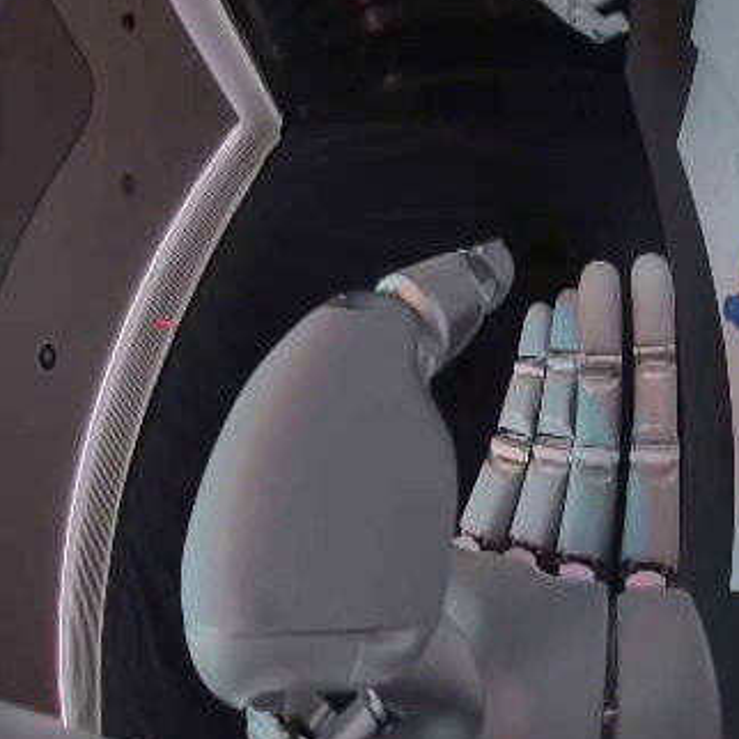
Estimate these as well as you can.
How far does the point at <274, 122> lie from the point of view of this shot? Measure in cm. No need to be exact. around 142 cm
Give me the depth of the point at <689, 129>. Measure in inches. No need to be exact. around 7 in
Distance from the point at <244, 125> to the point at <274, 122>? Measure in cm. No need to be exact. around 16 cm
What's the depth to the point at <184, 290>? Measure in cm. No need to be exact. around 123 cm
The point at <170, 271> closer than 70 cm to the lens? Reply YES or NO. NO
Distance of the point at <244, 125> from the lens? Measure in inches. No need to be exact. around 53 in
